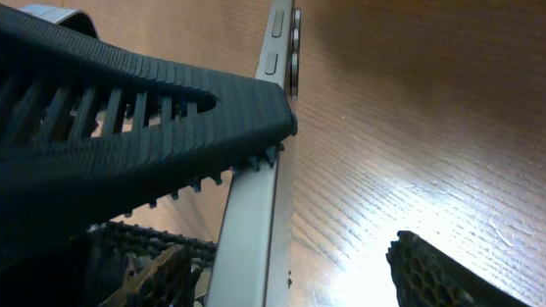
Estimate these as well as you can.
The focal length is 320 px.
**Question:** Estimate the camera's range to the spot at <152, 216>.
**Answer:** Around 40.4 centimeters

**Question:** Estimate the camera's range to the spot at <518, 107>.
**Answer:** Around 14.4 centimeters

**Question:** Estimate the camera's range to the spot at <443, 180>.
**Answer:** Around 16.9 centimeters

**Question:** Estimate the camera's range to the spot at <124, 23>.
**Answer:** Around 43.1 centimeters

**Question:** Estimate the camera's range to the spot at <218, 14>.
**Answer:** Around 29.2 centimeters

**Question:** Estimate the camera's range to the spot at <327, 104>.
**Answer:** Around 21.7 centimeters

